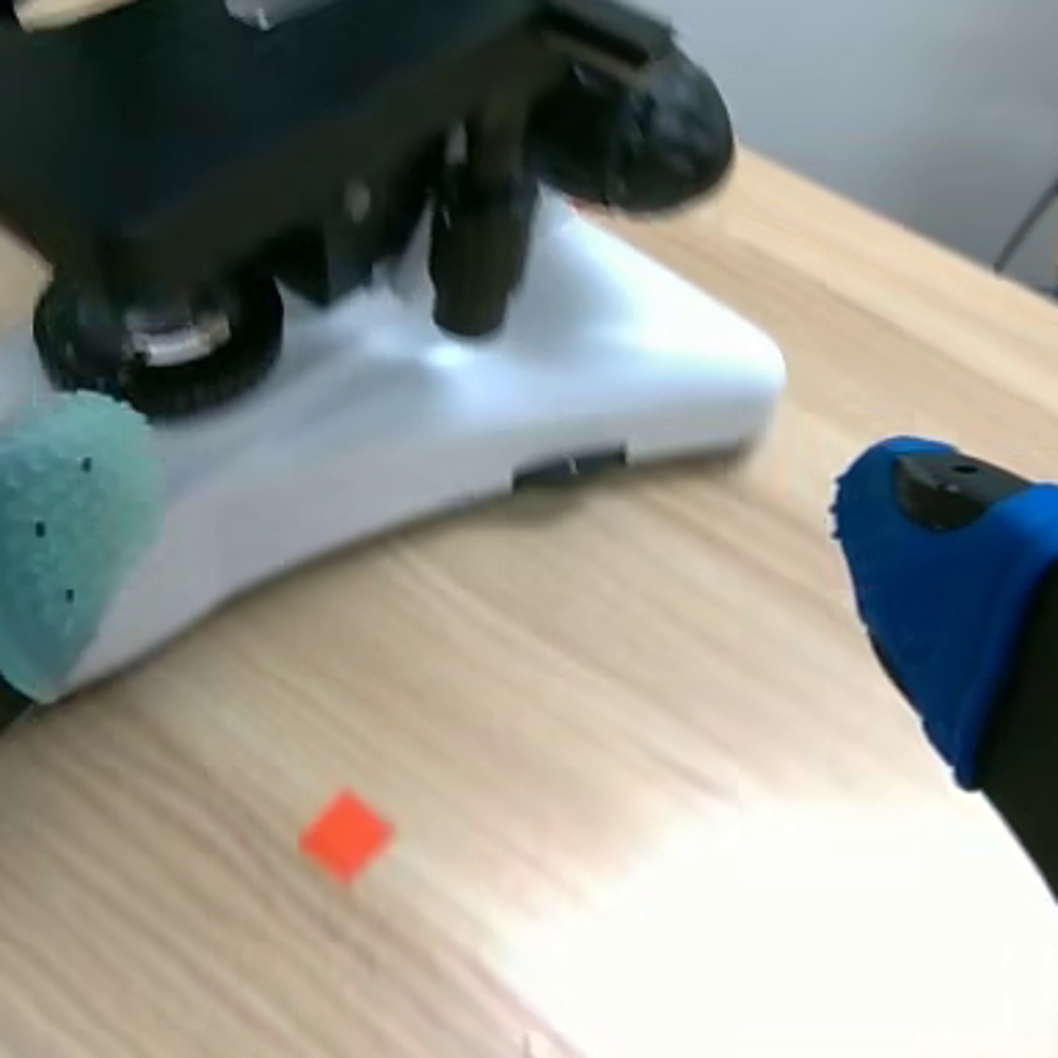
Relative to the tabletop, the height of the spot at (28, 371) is 3 in.
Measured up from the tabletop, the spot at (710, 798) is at 0 in.
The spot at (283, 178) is 7 in above the tabletop.
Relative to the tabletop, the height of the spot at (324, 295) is 3 in.
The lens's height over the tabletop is 12 in.
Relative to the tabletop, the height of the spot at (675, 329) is 2 in.
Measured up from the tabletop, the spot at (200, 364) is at 3 in.
